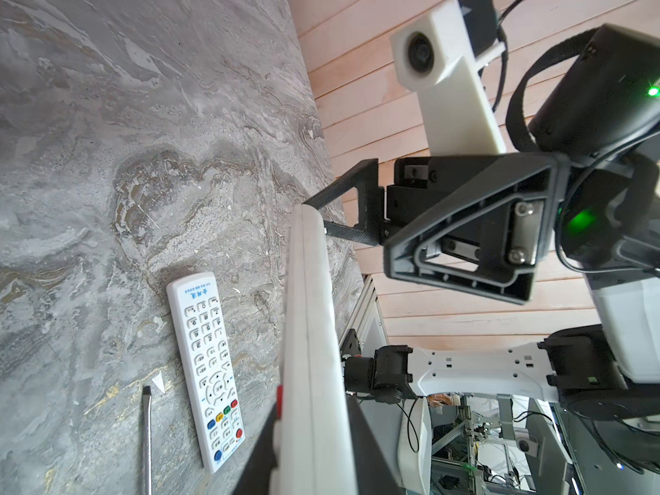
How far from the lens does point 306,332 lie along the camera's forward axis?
0.285 feet

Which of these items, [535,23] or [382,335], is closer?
[535,23]

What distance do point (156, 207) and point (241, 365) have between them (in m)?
0.194

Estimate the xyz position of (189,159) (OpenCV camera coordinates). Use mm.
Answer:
(-158, -91, 303)

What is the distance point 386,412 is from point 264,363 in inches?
21.84

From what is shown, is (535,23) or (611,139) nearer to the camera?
(611,139)

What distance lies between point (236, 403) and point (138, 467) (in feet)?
0.316

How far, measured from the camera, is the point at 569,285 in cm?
67.0

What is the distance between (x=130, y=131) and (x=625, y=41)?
35.0cm

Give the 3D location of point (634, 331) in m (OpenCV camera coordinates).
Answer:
(0.291, 0.075, 0.282)

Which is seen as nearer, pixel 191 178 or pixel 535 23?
pixel 191 178

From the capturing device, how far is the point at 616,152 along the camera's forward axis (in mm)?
177

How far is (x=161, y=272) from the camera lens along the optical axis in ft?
0.841

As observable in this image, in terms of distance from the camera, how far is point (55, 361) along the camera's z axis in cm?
17.9

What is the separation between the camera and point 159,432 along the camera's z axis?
0.234 meters

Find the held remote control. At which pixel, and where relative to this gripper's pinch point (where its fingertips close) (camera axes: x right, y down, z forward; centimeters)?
[308, 343], offset (0.0, -2.6, -0.9)

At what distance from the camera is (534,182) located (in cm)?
13.1

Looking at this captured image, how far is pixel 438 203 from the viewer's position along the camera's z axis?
13.0 cm
